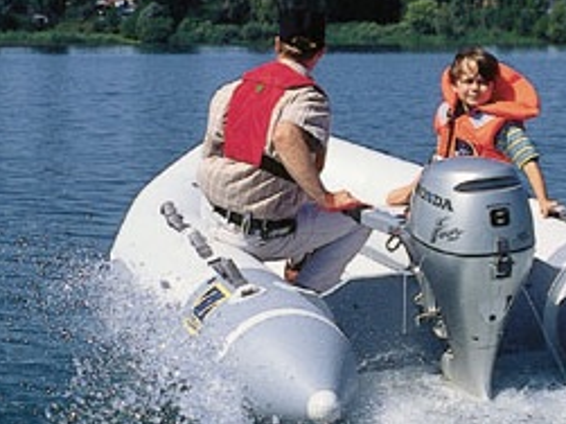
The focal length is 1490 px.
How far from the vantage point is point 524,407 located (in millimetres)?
5351

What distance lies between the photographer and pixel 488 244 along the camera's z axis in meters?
5.24

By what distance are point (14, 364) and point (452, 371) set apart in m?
2.35

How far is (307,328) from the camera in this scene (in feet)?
16.9

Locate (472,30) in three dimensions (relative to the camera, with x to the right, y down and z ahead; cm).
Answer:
(731, -701, 5741)

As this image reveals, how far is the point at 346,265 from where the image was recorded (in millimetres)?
5988

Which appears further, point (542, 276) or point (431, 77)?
point (431, 77)

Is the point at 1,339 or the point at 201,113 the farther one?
the point at 201,113

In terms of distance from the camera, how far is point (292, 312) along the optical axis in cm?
525

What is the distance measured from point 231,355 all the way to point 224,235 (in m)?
1.02

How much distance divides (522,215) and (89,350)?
264 cm

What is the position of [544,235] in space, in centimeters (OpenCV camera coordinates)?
(111, 10, 632)

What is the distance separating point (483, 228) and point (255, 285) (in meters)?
0.90

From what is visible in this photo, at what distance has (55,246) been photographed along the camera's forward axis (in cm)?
1052

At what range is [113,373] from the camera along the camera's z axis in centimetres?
675

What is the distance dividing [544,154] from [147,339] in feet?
35.6

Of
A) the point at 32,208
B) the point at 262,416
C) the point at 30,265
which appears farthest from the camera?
the point at 32,208

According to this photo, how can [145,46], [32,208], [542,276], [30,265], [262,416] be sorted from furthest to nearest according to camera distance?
[145,46], [32,208], [30,265], [542,276], [262,416]

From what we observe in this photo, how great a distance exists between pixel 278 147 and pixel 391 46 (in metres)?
50.1

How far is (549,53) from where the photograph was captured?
5581 cm

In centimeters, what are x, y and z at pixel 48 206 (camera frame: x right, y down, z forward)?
(-198, -5, 1278)

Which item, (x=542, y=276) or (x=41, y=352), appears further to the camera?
(x=41, y=352)

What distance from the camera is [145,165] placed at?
1624cm
